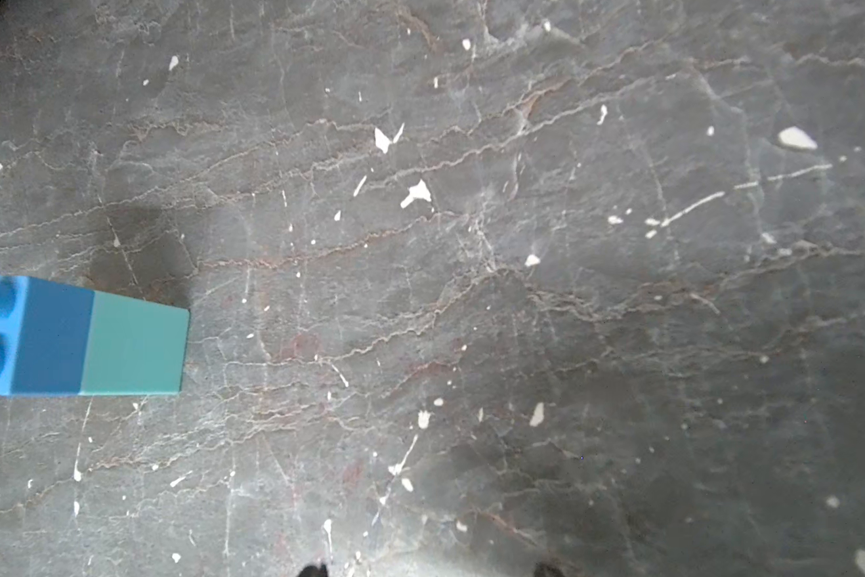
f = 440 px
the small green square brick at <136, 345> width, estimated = 3.3 centimeters
